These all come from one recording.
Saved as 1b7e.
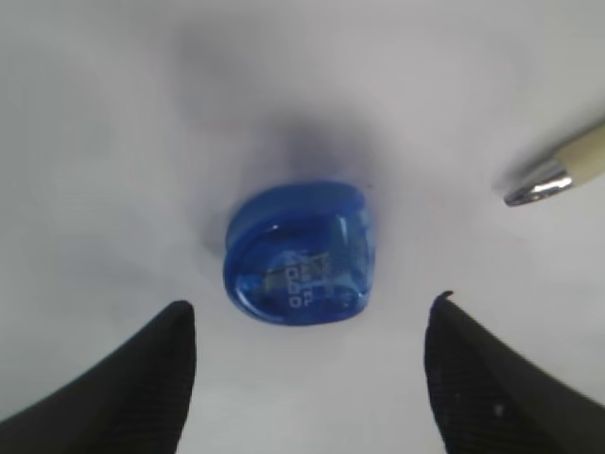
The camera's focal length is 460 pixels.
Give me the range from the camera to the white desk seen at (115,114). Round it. 0.11 m
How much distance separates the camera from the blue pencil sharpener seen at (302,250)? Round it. 0.11 m
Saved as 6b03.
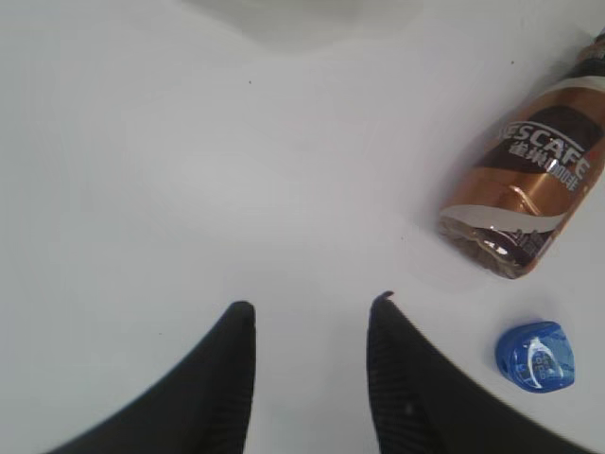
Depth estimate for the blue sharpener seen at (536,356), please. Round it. 0.27 m
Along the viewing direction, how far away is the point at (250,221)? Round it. 0.29 m
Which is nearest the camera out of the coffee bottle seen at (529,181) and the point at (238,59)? the coffee bottle seen at (529,181)
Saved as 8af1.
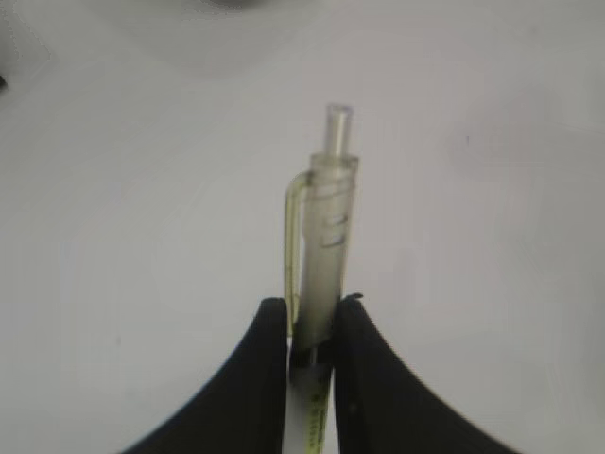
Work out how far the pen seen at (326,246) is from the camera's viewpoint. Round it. 0.10 m
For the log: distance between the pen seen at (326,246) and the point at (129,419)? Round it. 0.17 m
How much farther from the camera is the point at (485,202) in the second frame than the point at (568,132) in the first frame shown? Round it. 0.11 m
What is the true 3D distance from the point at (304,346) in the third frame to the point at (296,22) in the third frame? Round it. 0.24 m
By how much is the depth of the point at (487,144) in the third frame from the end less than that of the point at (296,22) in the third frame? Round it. 0.17 m
